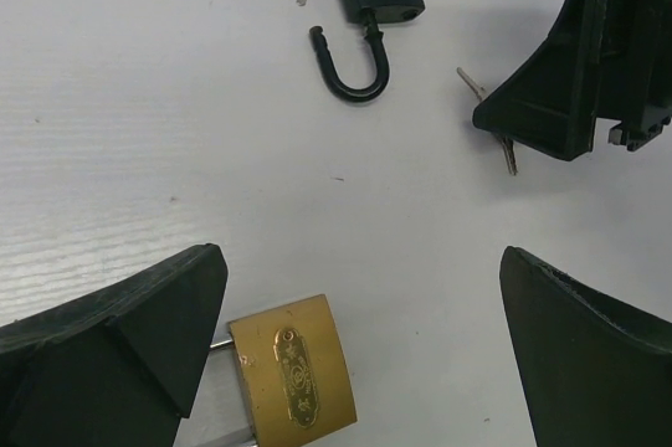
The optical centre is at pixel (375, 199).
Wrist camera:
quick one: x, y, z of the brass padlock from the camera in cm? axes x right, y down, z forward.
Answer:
(-4.0, 7.8, 23.3)
